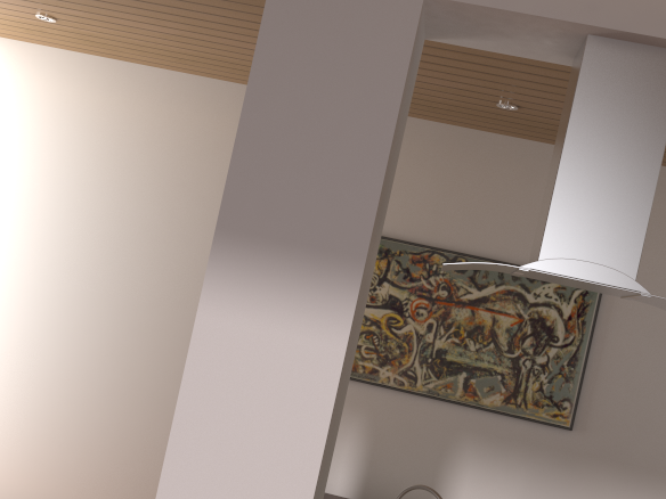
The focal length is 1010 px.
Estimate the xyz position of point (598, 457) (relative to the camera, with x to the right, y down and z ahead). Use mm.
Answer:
(1397, 1099, 5337)

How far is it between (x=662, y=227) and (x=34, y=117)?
3512 mm

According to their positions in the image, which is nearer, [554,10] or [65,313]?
[554,10]

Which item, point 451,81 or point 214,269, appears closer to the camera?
point 214,269

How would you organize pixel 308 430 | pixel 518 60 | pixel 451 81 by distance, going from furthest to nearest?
pixel 451 81, pixel 518 60, pixel 308 430

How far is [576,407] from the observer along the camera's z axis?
5347 mm

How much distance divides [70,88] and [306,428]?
12.3 feet

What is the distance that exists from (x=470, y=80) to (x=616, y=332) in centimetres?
172

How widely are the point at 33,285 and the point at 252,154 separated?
11.3 ft

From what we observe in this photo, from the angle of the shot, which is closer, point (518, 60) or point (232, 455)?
point (232, 455)

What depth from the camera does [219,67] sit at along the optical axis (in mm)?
5362

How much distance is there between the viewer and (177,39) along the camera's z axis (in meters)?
4.91

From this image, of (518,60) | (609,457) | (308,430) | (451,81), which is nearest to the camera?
(308,430)

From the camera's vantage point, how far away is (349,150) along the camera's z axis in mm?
2605

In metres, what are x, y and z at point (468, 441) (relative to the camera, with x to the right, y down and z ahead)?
(0.72, 1.03, 5.41)

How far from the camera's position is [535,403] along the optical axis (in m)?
5.37

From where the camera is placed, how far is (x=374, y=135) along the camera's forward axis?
2601 mm

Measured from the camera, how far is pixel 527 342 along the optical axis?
540 cm

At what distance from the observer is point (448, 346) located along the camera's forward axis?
5436mm

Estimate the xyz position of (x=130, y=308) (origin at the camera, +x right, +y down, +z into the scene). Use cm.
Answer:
(-114, 33, 563)

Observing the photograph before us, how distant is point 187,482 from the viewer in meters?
2.58

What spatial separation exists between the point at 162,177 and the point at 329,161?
3.21 metres

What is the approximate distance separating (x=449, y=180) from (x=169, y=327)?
1744mm
